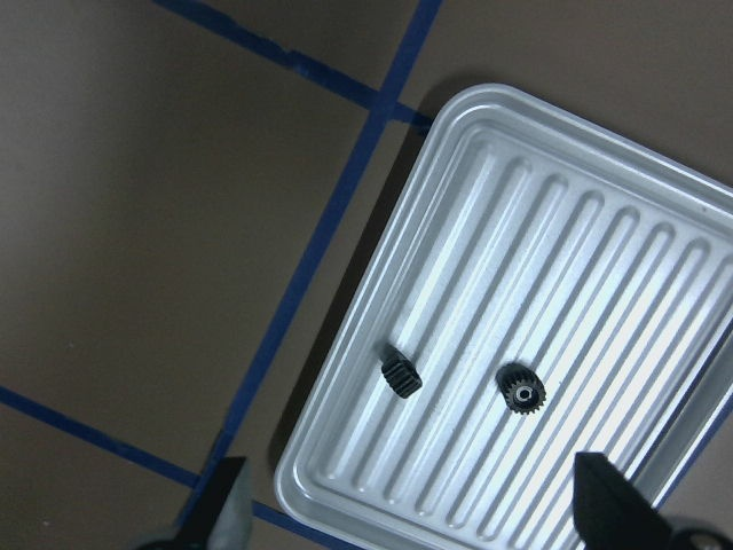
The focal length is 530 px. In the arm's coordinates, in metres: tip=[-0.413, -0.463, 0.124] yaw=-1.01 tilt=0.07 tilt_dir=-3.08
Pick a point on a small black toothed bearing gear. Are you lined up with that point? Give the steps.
Small black toothed bearing gear: pixel (522, 390)
Where the gripper would land: (399, 338)
Error right in the image ≈ 0.066 m
Error up in the image ≈ -0.028 m
Image right, in the arm's axes = (cos(yaw), sin(yaw)) = (cos(-1.01), sin(-1.01)) = (0.532, -0.847)
Image up, in the arm's axes = (-sin(yaw), cos(yaw)) = (0.847, 0.532)
Move = error right × image right + error up × image up = 0.066 × (0.532, -0.847) + (-0.028) × (0.847, 0.532) = (0.011, -0.071) m
Goal = tip + move = (-0.413, -0.463) + (0.011, -0.071) = (-0.402, -0.534) m
Distance to move = √(0.011² + (-0.071)²) = 0.072 m
Lined up (within 0.02 m)? 0.072 ≥ 0.02, so no
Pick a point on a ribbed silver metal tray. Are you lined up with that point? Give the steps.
Ribbed silver metal tray: pixel (548, 245)
Where the gripper would land: (399, 338)
Error right in the image ≈ 0.077 m
Error up in the image ≈ 0.050 m
Image right, in the arm's axes = (cos(yaw), sin(yaw)) = (cos(-1.01), sin(-1.01)) = (0.532, -0.847)
Image up, in the arm's axes = (-sin(yaw), cos(yaw)) = (0.847, 0.532)
Move = error right × image right + error up × image up = 0.077 × (0.532, -0.847) + 0.050 × (0.847, 0.532) = (0.083, -0.039) m
Goal = tip + move = (-0.413, -0.463) + (0.083, -0.039) = (-0.330, -0.502) m
Distance to move = √(0.083² + (-0.039)²) = 0.092 m
Lined up (within 0.02 m)? 0.092 ≥ 0.02, so no
